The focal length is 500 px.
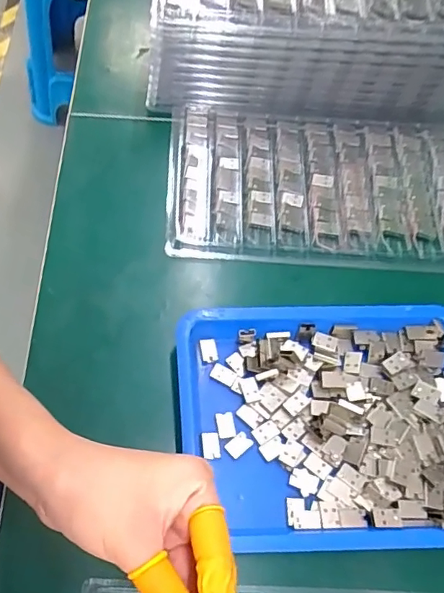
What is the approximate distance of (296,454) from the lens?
1.154ft

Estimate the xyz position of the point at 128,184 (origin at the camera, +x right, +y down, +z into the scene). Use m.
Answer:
(-0.091, -0.102, 0.488)

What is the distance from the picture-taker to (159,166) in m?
0.498

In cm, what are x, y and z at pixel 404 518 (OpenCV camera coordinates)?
(11.8, 14.7, 33.4)

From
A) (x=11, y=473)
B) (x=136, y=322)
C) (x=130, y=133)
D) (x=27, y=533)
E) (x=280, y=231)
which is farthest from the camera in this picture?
(x=130, y=133)

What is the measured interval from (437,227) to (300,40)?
0.197 m

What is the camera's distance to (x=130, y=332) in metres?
0.393

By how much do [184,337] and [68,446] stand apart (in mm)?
154

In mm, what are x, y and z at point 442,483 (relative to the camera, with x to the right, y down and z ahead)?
(147, 129, 352)

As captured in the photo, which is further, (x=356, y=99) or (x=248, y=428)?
(x=356, y=99)

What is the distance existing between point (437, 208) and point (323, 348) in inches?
7.14

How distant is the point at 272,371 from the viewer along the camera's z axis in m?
0.381

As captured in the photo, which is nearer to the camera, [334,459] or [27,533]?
[27,533]

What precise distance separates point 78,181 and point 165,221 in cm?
9.2

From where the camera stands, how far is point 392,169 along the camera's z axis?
507 mm

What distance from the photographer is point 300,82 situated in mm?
518

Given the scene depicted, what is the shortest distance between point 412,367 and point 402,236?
0.126 metres

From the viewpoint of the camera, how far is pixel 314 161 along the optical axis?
50.2 cm

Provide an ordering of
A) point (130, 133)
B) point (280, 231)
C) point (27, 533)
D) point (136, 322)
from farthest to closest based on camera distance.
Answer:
point (130, 133)
point (280, 231)
point (136, 322)
point (27, 533)

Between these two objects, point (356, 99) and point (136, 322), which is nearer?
point (136, 322)

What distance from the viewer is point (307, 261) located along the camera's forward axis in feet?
1.474

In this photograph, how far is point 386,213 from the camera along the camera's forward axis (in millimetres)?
480
